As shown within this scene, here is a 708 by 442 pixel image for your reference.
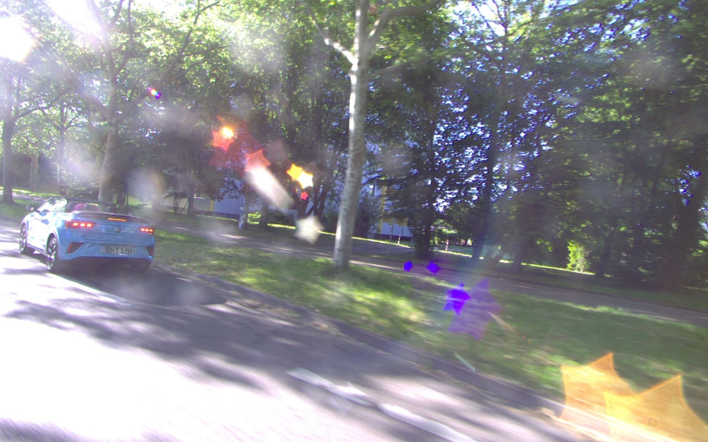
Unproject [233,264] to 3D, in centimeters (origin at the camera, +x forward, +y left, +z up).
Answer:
(1077, 338, -118)

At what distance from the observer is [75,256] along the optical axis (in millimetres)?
7034

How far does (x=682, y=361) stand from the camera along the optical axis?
5590 millimetres

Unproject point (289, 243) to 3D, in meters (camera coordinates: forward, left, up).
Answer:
(19.32, 3.25, -1.12)

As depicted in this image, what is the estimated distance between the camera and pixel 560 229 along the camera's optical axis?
1496cm

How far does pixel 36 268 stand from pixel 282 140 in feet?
62.6

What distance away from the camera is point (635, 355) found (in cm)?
580

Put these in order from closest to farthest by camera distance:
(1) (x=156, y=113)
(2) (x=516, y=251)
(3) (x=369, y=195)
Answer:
(2) (x=516, y=251) < (1) (x=156, y=113) < (3) (x=369, y=195)

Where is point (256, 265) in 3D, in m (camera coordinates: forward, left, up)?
(10.79, 2.74, -1.21)

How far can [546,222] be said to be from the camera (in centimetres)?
1475

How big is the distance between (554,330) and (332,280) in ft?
16.2

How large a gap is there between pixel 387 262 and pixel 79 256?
37.2 ft

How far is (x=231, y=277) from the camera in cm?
888

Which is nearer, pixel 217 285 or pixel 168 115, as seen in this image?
pixel 217 285

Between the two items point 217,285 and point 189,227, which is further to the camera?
point 189,227

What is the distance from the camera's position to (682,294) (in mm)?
14746

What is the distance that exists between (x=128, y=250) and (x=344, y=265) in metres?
4.89

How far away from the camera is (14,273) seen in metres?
6.91

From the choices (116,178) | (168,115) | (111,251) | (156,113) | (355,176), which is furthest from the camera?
(116,178)

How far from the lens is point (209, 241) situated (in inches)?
616

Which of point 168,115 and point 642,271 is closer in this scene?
point 642,271

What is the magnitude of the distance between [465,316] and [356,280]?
10.7 feet

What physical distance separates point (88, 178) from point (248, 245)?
28782 millimetres
